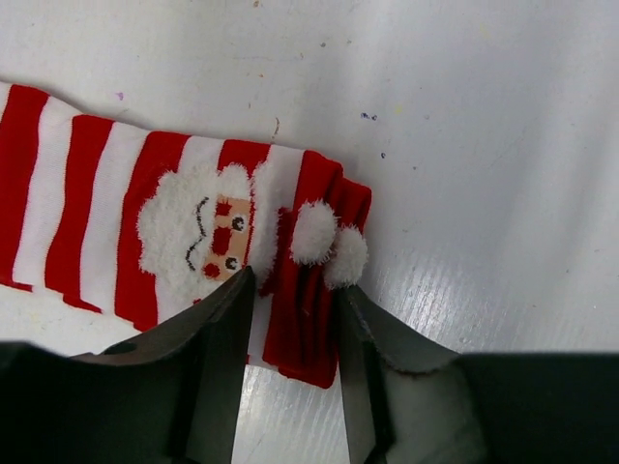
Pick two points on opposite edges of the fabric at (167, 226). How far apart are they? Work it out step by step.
Real span ≈ 8.2 cm
Opposite edges: (140, 328), (193, 136)
Span in the image = sqrt((193 - 140)^2 + (328 - 136)^2) = 199 px
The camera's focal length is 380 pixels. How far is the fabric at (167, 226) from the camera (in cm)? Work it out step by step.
Depth = focal length * real span / span in the image = 380 * 8.2 / 199 = 15.7 cm
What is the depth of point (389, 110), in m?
0.149
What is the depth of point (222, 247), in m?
0.147
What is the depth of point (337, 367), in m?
0.150
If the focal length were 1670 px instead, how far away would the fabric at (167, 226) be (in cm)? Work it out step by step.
Depth = focal length * real span / span in the image = 1670 * 8.2 / 199 = 68.8 cm
